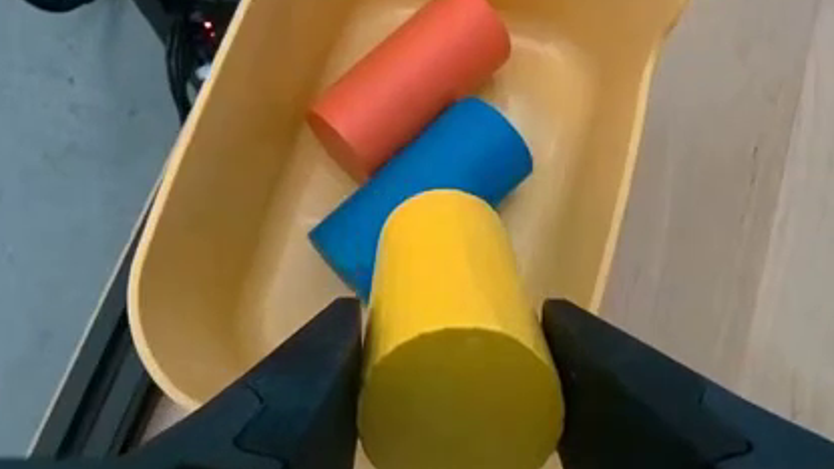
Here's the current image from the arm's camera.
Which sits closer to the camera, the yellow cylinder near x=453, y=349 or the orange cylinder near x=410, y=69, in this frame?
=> the yellow cylinder
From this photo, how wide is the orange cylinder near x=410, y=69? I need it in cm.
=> 2.5 cm
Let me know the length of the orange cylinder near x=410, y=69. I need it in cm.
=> 6.1 cm
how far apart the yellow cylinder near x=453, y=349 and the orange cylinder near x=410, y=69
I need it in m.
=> 0.109 m
